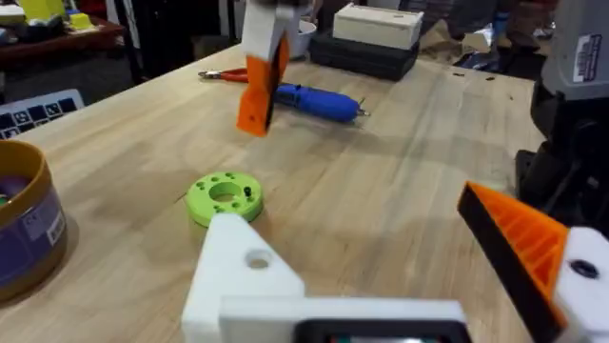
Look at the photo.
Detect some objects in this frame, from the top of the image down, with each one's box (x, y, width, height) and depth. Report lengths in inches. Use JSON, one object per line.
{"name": "beige box", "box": [333, 3, 90, 47], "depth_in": 30.8}
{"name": "black case", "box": [309, 30, 110, 51], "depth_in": 29.8}
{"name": "orange-handled pliers", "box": [199, 68, 49, 15], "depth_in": 29.4}
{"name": "blue screwdriver", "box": [275, 84, 94, 38], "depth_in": 23.0}
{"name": "checkerboard calibration board", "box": [0, 90, 84, 49], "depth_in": 50.4}
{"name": "brown plastic container", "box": [0, 141, 67, 160], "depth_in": 11.6}
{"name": "green plastic ring", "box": [186, 172, 77, 55], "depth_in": 16.7}

